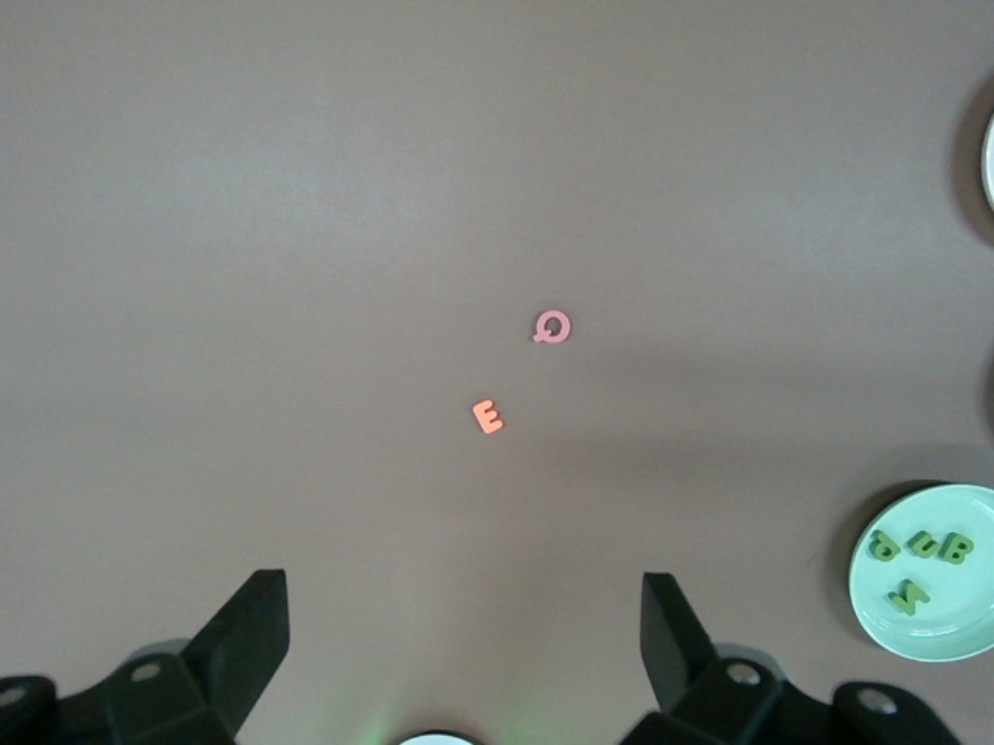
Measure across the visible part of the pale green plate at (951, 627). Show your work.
Actual size ≈ 18.4 cm
Edges: (921, 491), (921, 660)
Size in pixels = 660 − 491 = 169 px
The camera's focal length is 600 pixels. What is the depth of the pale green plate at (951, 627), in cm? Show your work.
Depth = focal length × actual size / size in pixels = 600 × 18.4 / 169 = 65.3 cm
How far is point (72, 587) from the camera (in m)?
0.661
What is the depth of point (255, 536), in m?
0.647
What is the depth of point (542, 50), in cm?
55.5
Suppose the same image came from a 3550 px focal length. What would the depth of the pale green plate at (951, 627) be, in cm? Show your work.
Depth = focal length × actual size / size in pixels = 3550 × 18.4 / 169 = 386.5 cm
